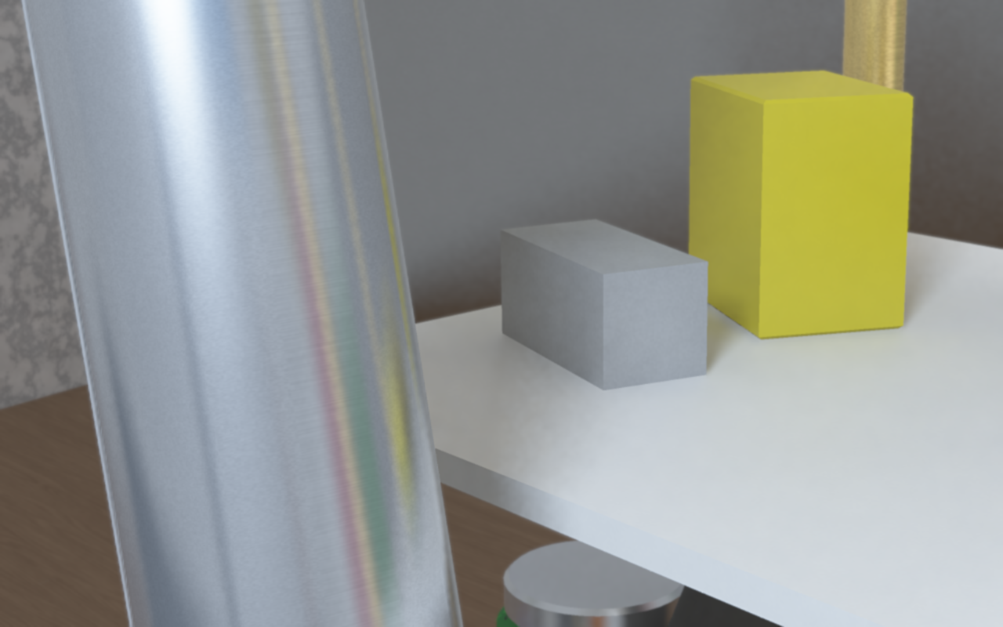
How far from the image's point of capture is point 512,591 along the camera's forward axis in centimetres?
66.4

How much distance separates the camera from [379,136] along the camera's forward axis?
25.6 cm

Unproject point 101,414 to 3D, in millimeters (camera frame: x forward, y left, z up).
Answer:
(248, 57, -14)

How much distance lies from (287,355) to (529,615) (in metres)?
0.43

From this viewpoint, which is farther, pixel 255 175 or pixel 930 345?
pixel 930 345

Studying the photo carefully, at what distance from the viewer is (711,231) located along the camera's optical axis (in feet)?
1.48

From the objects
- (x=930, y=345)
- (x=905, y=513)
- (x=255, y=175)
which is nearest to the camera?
(x=255, y=175)

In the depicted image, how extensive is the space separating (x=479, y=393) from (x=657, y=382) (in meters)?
0.04

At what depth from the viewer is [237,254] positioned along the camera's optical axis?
235 millimetres

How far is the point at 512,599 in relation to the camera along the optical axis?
0.66 metres

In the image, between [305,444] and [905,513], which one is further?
[905,513]

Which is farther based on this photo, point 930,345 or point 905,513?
point 930,345

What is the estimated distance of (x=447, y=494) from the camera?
3.51m

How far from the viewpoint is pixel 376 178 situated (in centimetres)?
25.0

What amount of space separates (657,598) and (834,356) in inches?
10.31

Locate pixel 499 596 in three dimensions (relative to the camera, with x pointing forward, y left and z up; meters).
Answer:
(3.019, 0.003, -0.492)

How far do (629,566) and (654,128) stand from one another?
327.3 centimetres

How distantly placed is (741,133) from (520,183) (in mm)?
3769

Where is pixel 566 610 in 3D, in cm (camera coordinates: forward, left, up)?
(64.5, -2.4, -11.0)

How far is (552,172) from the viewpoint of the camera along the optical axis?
411.3 centimetres

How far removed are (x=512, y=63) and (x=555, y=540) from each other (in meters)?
1.34

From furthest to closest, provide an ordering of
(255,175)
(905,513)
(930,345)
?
(930,345) > (905,513) > (255,175)

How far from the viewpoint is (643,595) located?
655 mm
